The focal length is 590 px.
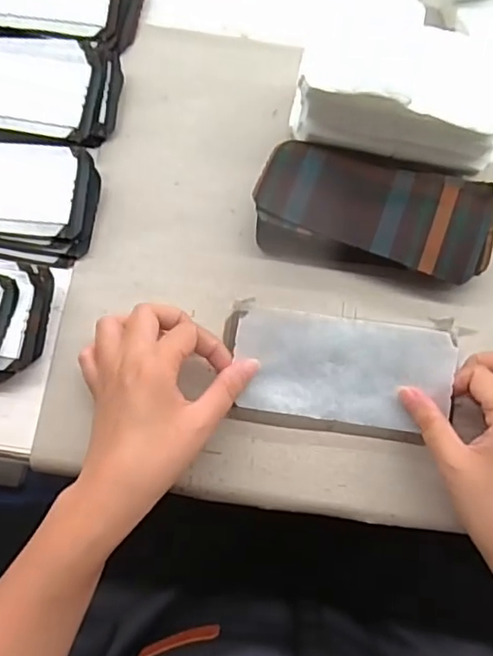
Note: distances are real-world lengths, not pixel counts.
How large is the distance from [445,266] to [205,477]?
22.5 cm

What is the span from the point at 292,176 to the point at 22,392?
0.247 meters

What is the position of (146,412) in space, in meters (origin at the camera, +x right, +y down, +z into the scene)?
(-0.058, 0.050, 0.349)

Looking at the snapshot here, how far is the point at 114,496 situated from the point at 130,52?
1.171ft

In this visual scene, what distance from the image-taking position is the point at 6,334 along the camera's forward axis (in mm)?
411

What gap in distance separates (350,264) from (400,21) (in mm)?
222

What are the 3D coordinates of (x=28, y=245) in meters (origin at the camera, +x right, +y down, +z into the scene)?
(-0.159, -0.060, 0.445)

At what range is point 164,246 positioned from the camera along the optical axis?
45.3cm

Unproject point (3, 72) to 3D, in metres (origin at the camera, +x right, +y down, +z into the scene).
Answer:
(-0.184, -0.194, 0.469)

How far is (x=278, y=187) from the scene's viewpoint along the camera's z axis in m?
0.434

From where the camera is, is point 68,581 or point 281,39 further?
point 281,39

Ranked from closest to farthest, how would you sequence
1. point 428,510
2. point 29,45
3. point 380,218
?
point 428,510 → point 380,218 → point 29,45

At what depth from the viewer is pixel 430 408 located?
1.234 ft

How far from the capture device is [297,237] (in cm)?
42.8

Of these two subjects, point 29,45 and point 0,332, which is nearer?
point 0,332

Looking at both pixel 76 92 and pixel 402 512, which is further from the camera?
pixel 76 92

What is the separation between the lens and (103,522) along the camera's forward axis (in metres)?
0.335

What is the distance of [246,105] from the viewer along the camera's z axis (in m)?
0.490

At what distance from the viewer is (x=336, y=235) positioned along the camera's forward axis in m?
0.426

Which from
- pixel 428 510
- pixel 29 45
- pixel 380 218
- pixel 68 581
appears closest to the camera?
pixel 68 581

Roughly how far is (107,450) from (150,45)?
1.110ft

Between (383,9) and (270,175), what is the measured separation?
0.638 feet

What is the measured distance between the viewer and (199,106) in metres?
0.491
